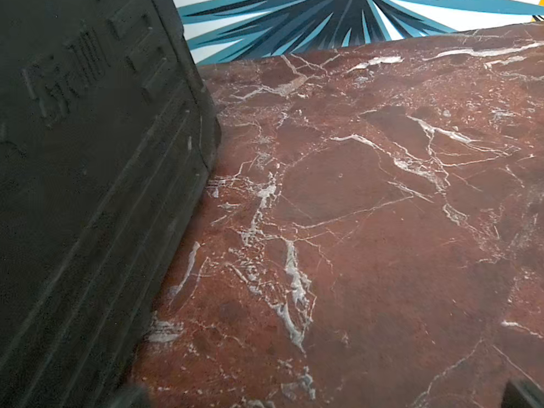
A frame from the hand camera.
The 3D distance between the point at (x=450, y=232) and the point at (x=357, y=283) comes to 7 cm.
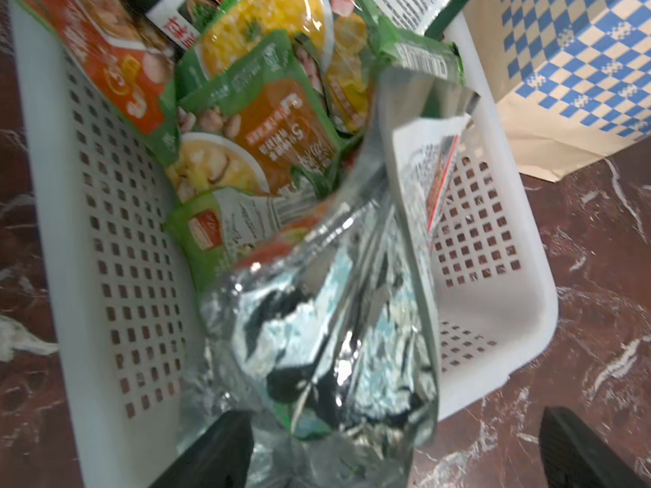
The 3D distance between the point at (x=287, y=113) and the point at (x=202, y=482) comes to 20 cm.
